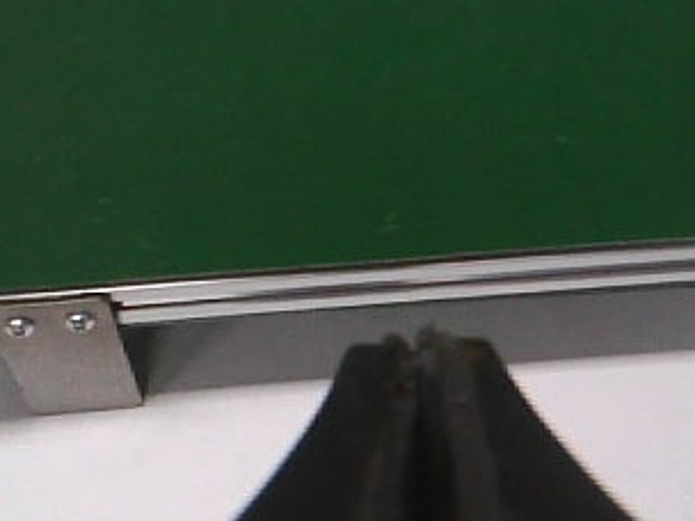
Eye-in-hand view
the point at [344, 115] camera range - 334 millimetres
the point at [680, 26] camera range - 352 millimetres
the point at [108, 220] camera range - 315 millimetres
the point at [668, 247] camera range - 310 millimetres
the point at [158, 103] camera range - 337 millimetres
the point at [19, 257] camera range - 309 millimetres
